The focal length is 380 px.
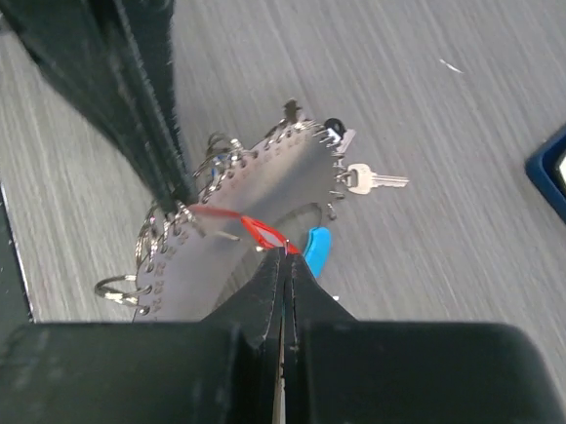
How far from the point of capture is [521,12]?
1.239 feet

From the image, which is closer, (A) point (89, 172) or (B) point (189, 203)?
(B) point (189, 203)

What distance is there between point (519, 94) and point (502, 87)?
19 mm

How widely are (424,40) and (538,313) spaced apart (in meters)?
0.256

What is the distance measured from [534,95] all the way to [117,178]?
14.77 inches

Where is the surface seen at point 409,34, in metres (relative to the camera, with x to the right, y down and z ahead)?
(0.115, -0.162, 0.344)

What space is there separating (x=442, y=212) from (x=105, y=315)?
0.260m

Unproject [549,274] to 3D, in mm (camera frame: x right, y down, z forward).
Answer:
(224, 52, 312)

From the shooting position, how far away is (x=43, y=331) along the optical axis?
0.034 meters

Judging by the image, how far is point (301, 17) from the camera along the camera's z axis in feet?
1.072

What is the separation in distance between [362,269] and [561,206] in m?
0.190

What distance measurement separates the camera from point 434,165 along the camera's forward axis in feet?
1.039

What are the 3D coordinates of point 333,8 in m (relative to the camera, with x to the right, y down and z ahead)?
(0.044, -0.180, 0.335)

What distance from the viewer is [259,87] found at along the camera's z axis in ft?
0.996

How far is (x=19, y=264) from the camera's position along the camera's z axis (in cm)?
24.4

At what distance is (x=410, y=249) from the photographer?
0.967 ft

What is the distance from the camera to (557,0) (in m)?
0.391

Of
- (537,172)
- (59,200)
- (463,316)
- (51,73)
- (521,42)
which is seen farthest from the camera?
(521,42)

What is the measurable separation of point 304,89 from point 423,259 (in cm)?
16.6

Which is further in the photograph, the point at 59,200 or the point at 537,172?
the point at 537,172

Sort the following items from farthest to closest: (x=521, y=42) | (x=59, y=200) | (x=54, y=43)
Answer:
(x=521, y=42) → (x=59, y=200) → (x=54, y=43)

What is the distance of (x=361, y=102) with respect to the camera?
1.043 ft

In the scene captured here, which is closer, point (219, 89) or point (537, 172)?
point (219, 89)
